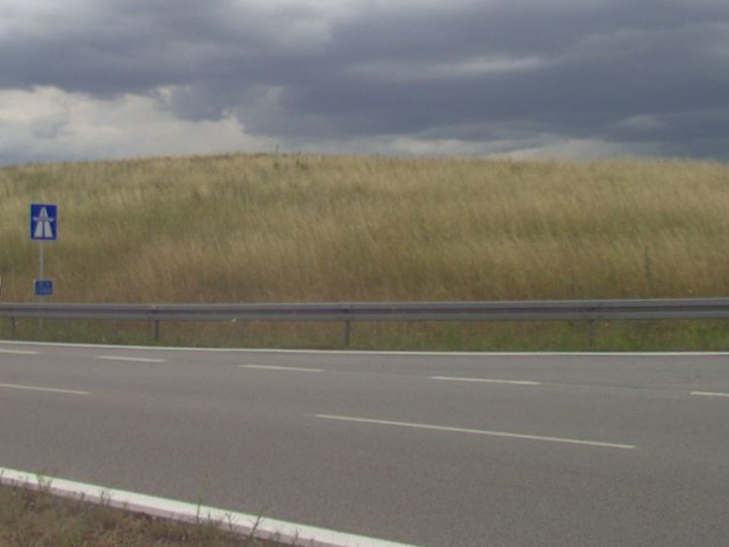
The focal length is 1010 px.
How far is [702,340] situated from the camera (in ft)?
58.1

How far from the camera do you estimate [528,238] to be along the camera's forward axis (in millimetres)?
28609

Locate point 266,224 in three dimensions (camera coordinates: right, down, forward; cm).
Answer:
(-311, -151, 3244)

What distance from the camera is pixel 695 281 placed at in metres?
22.2

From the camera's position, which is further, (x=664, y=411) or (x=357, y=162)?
(x=357, y=162)

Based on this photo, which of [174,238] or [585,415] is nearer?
[585,415]

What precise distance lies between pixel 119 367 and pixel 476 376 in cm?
518

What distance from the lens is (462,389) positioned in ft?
39.7

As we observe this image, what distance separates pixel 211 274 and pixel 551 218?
9454 mm

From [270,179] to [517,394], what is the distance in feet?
107

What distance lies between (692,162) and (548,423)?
38.3m

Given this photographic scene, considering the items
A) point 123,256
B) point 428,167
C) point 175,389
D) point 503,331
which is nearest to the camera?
point 175,389

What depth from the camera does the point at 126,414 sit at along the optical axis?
9.68 metres

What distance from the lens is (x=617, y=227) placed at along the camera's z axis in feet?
95.3

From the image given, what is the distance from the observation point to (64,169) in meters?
58.2

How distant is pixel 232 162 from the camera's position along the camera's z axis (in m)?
57.1

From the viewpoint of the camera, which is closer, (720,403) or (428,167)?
(720,403)

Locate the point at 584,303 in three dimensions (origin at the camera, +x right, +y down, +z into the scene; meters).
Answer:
(4.18, 0.56, 21.50)

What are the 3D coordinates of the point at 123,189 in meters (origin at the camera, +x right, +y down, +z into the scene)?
(-10.40, -3.53, 43.08)

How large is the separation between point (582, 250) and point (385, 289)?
472 centimetres

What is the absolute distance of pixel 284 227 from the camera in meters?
32.1

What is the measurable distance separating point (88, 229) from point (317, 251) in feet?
41.6

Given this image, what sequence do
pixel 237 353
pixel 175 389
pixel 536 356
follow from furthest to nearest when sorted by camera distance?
pixel 237 353, pixel 536 356, pixel 175 389
